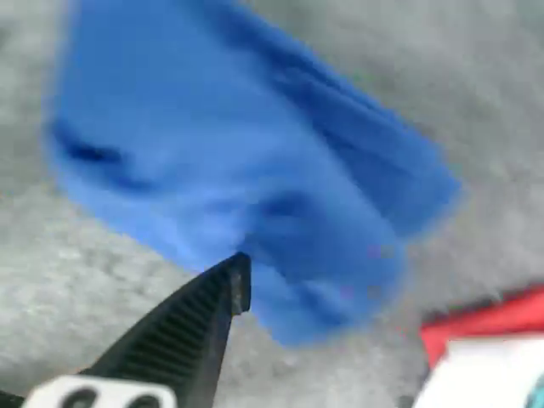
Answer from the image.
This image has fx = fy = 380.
Between point (x=245, y=195) and point (x=405, y=296), the one that lies farther from the camera is point (x=405, y=296).
Measured point to point, point (x=478, y=53) and point (x=405, y=296) are 138 millimeters apart.
Along the camera's viewing axis, point (x=478, y=53) is 178 millimeters out.
The estimated depth of point (x=282, y=25) from the camera is 176 millimeters.
